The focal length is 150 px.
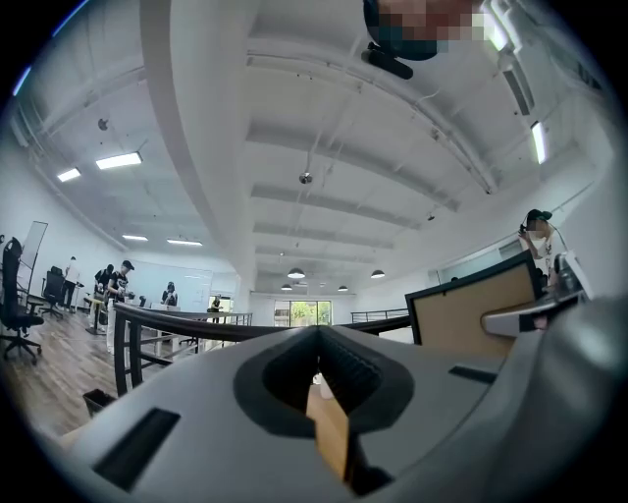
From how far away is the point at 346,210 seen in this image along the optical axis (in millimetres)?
3617

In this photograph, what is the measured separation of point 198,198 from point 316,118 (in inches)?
76.63

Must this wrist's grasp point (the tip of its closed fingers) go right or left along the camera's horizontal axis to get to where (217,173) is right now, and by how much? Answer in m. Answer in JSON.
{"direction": "left", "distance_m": 1.139}

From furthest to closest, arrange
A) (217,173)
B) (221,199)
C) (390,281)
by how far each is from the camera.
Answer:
(390,281), (221,199), (217,173)

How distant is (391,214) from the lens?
393.4 cm

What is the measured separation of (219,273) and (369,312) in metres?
5.591

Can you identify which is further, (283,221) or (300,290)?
(300,290)

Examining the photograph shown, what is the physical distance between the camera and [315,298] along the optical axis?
226.15 inches

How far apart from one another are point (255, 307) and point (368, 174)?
17.565ft

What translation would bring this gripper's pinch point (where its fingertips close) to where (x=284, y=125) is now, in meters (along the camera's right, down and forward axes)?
(-0.449, -1.993, 1.729)

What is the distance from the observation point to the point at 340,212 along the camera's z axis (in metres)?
3.791

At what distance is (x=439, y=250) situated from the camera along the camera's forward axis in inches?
160.20

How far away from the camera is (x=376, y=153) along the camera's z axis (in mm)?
2264

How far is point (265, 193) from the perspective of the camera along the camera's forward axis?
10.343 ft

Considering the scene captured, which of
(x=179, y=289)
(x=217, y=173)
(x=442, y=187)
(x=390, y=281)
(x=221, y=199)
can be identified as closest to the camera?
(x=217, y=173)

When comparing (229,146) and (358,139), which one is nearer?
(229,146)

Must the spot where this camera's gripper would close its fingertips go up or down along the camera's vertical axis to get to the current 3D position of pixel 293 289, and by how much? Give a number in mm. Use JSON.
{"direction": "down", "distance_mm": 1430}

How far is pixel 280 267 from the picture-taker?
18.744ft

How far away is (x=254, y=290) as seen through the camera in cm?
530.9

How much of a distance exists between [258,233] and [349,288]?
434.5 centimetres

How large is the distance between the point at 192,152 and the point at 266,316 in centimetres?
525.1

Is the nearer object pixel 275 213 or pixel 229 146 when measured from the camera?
pixel 229 146

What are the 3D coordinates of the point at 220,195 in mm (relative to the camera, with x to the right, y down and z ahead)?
(-1231, -745, 1717)

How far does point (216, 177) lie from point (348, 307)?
604.2 cm

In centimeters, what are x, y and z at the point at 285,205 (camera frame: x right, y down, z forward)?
(-69.0, -114.3, 353.7)

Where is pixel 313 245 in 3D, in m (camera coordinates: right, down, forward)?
(0.018, -0.233, 4.996)

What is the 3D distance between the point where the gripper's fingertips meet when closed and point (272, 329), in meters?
0.700
